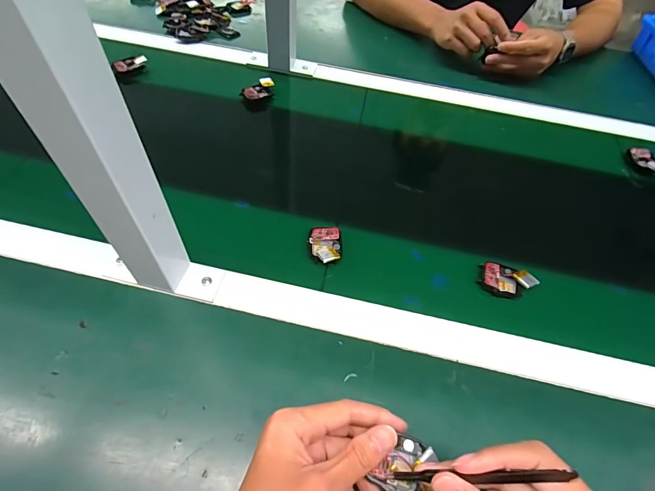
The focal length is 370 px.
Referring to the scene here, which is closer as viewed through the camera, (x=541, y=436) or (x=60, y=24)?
(x=60, y=24)

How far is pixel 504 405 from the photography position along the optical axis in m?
0.332

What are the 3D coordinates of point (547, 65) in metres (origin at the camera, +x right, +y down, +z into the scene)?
(0.386, -0.317, 0.646)

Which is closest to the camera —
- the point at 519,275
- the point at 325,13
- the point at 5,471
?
the point at 5,471

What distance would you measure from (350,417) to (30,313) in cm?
31.9

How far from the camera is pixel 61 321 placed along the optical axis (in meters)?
0.345

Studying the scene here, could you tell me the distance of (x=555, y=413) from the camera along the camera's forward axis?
0.327 metres

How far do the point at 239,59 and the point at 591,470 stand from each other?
70.7cm

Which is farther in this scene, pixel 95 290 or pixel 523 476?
pixel 95 290

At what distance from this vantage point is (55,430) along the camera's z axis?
295 millimetres

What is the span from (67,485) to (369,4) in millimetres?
883

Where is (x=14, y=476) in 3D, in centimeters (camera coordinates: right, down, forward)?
(-23.7, 17.4, 27.6)

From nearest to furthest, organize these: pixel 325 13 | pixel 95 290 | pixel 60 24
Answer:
pixel 60 24 → pixel 95 290 → pixel 325 13

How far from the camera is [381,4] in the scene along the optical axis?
736 mm

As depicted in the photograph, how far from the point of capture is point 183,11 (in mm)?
697

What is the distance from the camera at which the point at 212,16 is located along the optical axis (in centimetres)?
69.5

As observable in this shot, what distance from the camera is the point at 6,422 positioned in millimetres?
294

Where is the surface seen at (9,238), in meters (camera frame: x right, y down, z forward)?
(-1.139, -0.025, 1.306)

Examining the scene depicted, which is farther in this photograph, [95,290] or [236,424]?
[95,290]

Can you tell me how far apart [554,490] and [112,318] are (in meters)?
0.371

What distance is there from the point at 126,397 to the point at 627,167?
2.338 ft

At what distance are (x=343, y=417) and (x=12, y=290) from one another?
0.347 metres

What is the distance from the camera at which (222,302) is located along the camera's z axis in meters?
0.370
